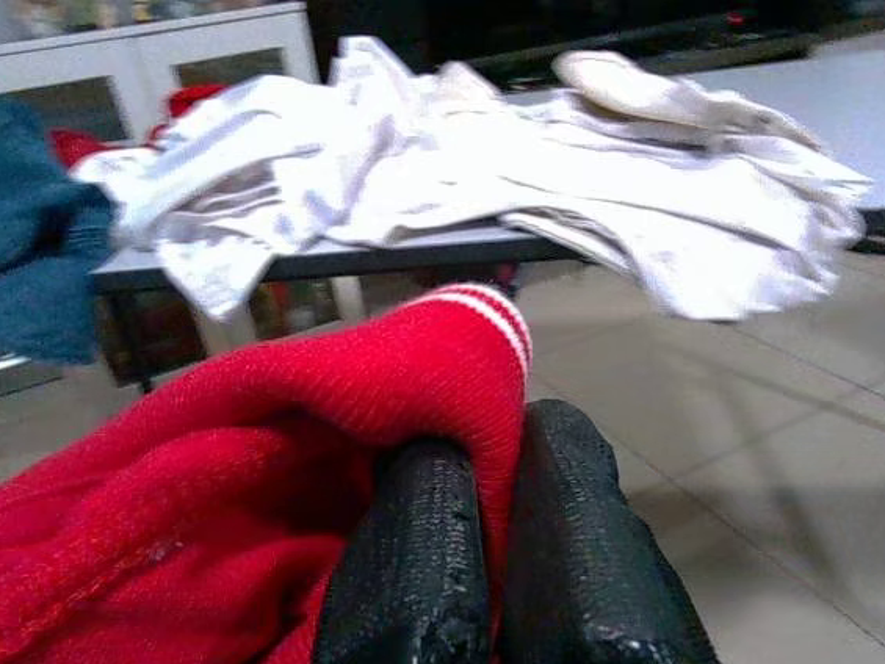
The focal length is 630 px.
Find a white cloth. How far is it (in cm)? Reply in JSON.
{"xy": [705, 202], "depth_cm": 41.1}
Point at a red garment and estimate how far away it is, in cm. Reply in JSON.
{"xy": [127, 595], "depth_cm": 7.6}
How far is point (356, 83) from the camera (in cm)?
55.4
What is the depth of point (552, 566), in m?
0.06
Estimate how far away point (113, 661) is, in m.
0.08
